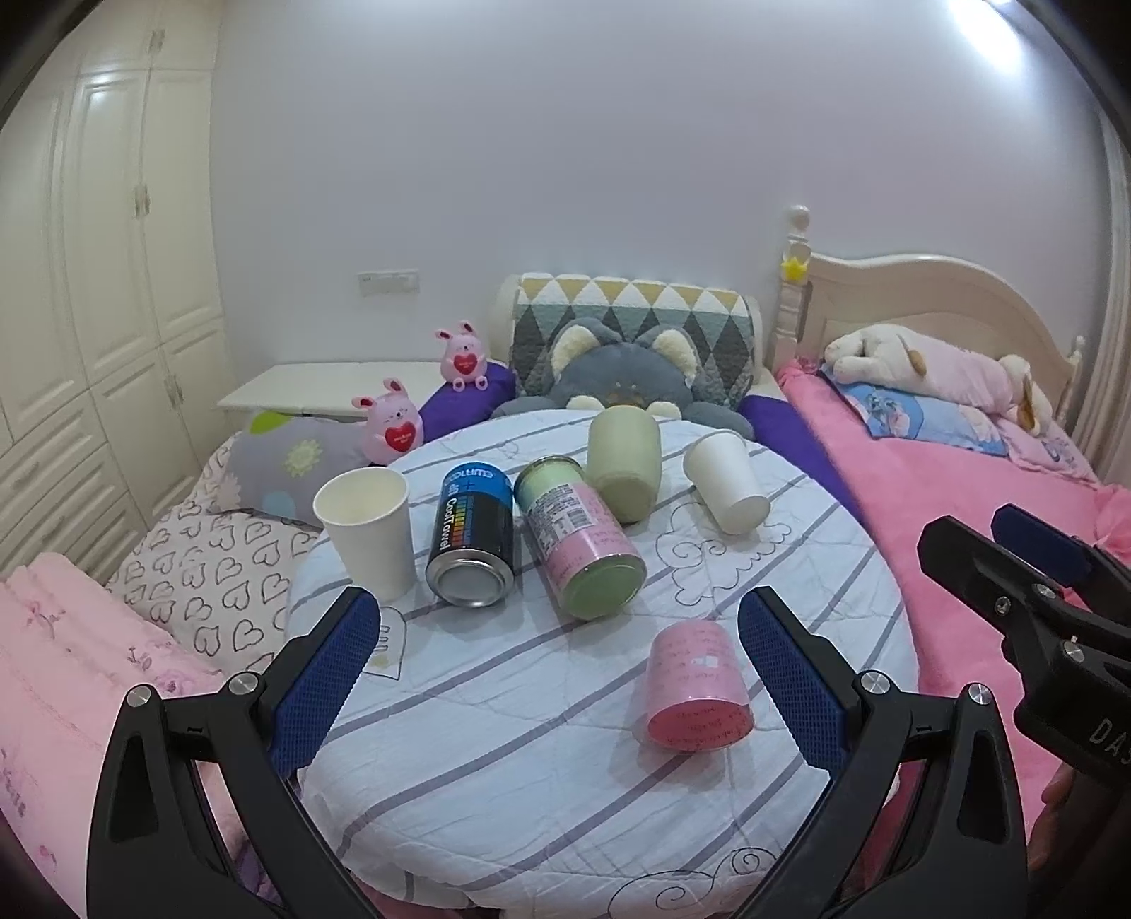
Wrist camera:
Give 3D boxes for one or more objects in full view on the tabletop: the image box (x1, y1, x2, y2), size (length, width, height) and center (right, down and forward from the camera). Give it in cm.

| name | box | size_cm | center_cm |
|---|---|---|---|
| pink paper cup | [645, 620, 754, 752] | [6.6, 6.3, 5.8] | [7.8, 13.7, 22.6] |
| pink and green can | [515, 455, 647, 620] | [13.0, 6.2, 6.2] | [0.1, 6.3, 33.8] |
| black and blue can | [426, 462, 514, 608] | [10.4, 5.9, 6.1] | [-7.1, 6.3, 33.6] |

